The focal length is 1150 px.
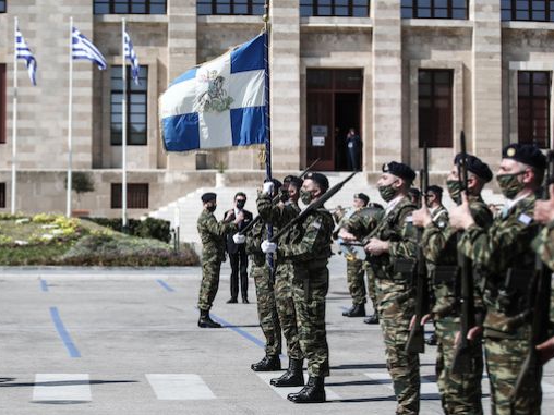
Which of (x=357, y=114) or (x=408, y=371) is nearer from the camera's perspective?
(x=408, y=371)

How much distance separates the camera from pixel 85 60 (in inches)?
1771

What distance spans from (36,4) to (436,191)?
33.9 metres

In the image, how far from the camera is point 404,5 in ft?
157

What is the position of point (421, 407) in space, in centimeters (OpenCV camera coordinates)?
(137, 190, 1088)

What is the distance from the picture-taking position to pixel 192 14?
4590cm

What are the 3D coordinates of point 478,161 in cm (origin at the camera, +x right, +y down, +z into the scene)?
(157, -36, 900)

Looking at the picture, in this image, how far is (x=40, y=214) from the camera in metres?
39.6

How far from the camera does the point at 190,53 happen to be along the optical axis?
151 ft

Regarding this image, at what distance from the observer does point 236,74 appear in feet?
53.3

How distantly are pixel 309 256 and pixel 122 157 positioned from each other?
113 feet

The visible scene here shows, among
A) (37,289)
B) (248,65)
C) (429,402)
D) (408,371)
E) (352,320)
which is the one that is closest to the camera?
(408,371)

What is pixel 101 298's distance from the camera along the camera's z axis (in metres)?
23.2

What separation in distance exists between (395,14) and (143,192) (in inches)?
493

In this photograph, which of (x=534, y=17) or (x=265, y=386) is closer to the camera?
(x=265, y=386)

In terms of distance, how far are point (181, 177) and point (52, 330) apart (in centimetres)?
2795

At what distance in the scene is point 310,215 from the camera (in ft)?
38.1

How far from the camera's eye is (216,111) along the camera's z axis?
1636cm

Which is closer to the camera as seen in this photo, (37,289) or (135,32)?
(37,289)

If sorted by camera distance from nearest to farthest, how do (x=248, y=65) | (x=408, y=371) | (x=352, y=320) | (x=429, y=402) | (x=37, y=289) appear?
(x=408, y=371) → (x=429, y=402) → (x=248, y=65) → (x=352, y=320) → (x=37, y=289)

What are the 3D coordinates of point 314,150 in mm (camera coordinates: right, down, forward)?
(1555, -2345, 47428)

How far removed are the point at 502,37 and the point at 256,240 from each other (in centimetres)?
3575

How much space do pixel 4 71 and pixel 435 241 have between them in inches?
1571
